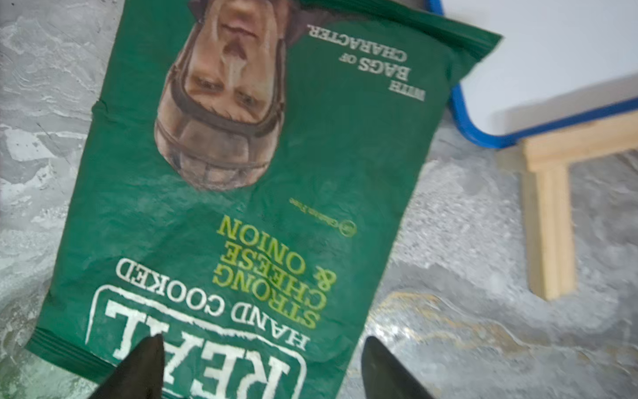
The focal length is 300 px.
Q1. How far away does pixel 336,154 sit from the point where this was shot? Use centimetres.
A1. 16.5 cm

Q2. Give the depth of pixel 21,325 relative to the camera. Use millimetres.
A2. 179 mm

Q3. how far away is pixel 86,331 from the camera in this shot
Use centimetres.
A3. 17.0 cm

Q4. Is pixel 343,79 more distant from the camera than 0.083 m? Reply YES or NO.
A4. YES

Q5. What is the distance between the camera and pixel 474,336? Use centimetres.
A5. 20.3 cm

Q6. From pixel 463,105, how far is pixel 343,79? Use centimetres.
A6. 6.5 cm

